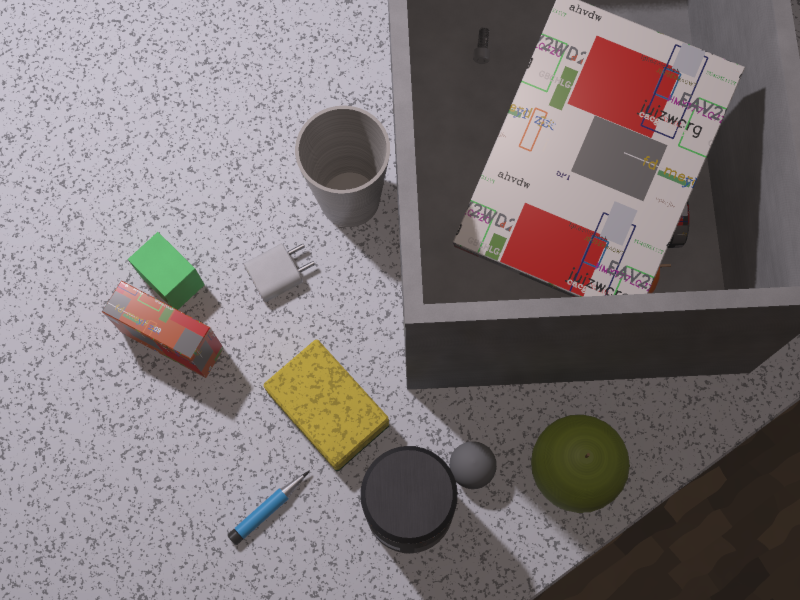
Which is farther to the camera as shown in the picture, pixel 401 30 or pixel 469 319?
pixel 401 30

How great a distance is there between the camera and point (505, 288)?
1.030 metres

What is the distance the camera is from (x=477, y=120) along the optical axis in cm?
107.6

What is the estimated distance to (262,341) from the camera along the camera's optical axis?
102.1cm

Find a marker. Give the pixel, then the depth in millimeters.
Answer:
(264, 510), 967 millimeters

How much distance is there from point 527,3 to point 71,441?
0.587 metres

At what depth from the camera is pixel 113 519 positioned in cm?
97.9

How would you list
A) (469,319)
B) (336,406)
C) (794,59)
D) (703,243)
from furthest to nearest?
(703,243) > (336,406) > (794,59) > (469,319)

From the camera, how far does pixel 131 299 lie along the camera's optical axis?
958mm

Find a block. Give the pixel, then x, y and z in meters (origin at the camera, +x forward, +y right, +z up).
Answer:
(166, 271), at (0.990, -0.200, 0.024)

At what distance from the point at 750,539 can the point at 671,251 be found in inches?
29.26

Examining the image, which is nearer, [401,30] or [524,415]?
[401,30]

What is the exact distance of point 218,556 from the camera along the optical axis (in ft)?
3.180

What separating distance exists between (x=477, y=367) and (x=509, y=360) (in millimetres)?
31

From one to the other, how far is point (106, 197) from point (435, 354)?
1.215 feet

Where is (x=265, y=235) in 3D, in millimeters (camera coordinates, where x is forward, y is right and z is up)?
(1049, -122, 59)

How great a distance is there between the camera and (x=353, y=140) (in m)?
1.007

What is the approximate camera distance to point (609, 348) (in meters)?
0.895

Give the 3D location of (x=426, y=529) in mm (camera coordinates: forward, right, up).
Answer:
(865, 20, -172)
